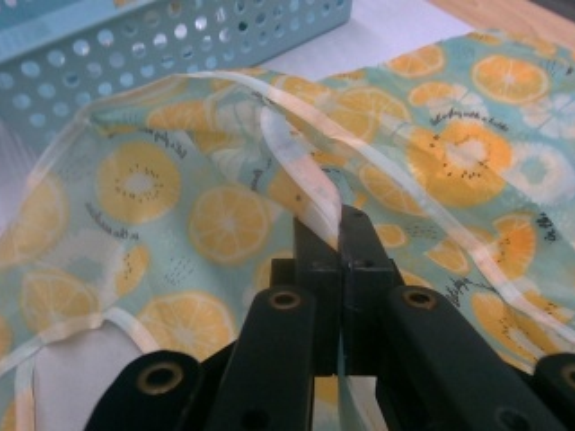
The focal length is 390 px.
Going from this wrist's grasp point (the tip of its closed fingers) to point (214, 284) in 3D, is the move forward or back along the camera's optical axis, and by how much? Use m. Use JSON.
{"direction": "forward", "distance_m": 0.098}

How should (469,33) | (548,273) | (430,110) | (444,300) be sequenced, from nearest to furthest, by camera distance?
(444,300) → (548,273) → (430,110) → (469,33)

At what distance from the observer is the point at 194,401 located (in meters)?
0.054

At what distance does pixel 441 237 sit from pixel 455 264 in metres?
0.016

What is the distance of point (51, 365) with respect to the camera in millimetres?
201

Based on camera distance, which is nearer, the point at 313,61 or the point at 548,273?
the point at 548,273

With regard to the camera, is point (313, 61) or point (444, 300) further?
point (313, 61)

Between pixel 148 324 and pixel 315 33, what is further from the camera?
pixel 315 33

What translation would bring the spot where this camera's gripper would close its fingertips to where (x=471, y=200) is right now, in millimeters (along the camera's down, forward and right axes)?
(-15, 100, 91)

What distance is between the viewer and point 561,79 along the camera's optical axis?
0.886 feet

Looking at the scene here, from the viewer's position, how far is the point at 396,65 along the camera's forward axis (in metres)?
0.295

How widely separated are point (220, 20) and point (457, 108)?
0.173m

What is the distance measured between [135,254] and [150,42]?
0.438ft

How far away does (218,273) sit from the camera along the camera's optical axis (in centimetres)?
20.9

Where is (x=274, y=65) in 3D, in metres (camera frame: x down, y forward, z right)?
(-0.121, 0.314, -0.011)

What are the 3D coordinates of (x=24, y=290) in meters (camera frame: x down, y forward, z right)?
(0.039, 0.203, -0.137)

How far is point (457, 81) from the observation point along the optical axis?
28.0cm

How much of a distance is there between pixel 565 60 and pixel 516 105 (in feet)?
0.219

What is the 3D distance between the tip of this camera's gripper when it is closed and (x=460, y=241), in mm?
128

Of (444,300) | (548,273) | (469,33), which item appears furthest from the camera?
(469,33)

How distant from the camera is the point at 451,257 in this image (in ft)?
0.682

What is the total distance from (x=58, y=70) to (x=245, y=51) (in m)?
0.129

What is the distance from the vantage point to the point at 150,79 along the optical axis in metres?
0.266

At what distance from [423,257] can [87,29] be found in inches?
8.82

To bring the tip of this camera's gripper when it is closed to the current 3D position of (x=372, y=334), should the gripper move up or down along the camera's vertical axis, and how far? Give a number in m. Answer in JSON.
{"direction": "down", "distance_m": 0.018}

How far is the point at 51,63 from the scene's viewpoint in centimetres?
22.1

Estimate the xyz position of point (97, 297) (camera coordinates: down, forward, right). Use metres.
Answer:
(0.044, 0.213, -0.103)
